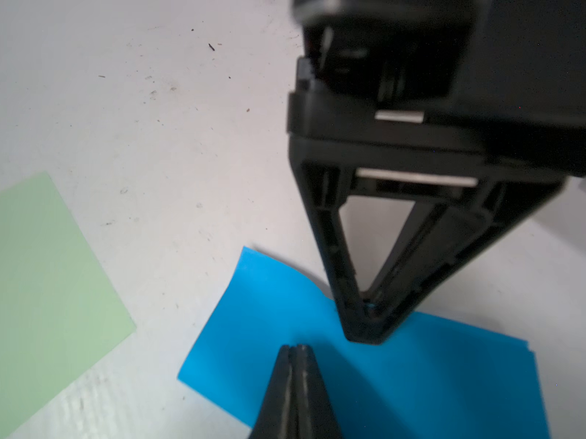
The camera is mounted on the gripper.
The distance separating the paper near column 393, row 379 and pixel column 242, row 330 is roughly 6.3 cm.
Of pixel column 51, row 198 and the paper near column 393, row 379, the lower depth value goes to the paper near column 393, row 379.
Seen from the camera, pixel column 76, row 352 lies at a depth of 10.0 cm.
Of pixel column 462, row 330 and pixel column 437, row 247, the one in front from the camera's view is pixel column 437, row 247.
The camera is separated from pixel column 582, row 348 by 10.9 cm.
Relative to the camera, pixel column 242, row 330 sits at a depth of 10.6 cm.
